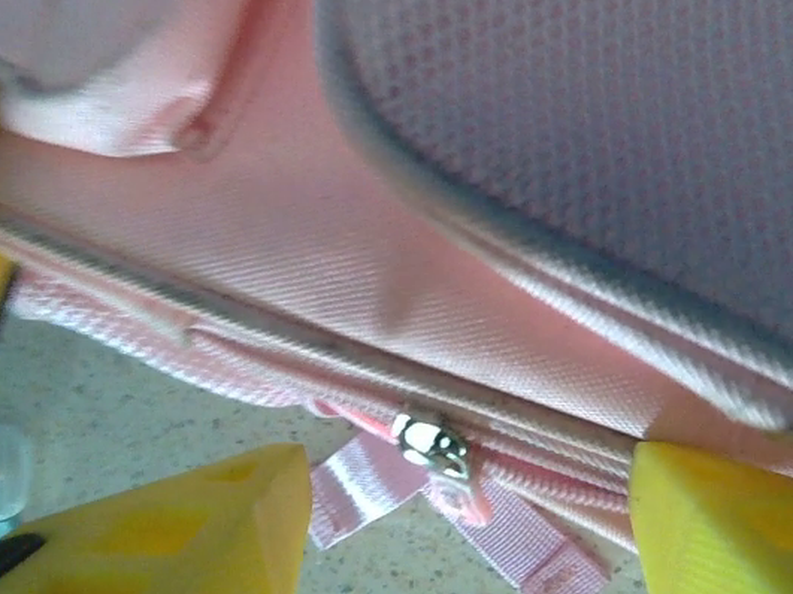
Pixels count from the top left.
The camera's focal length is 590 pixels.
alignment move for the pink backpack at (x=526, y=184)?
Right by 0.7 cm, then up by 4.8 cm.
Distance, please: fingertips to the zip slider at (x=430, y=444).
Around 1.0 cm.
Give me the depth of the pink backpack at (x=526, y=184).
Around 7.1 cm.
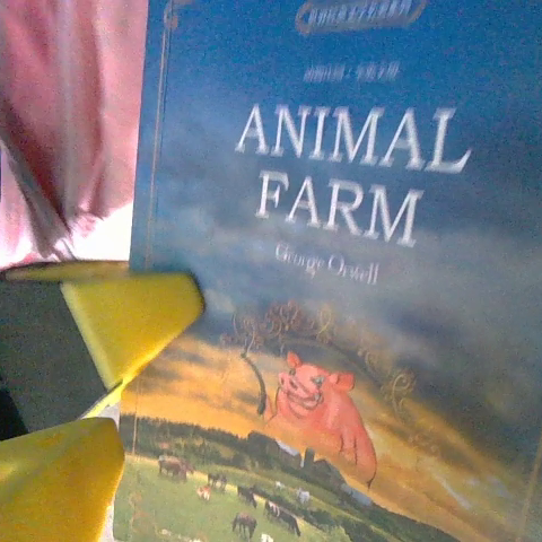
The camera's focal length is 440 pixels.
alignment move for the book at (x=396, y=189)?
Right by 1.4 cm, then up by 4.4 cm.
Give me the depth of the book at (x=396, y=189).
Around 10.5 cm.
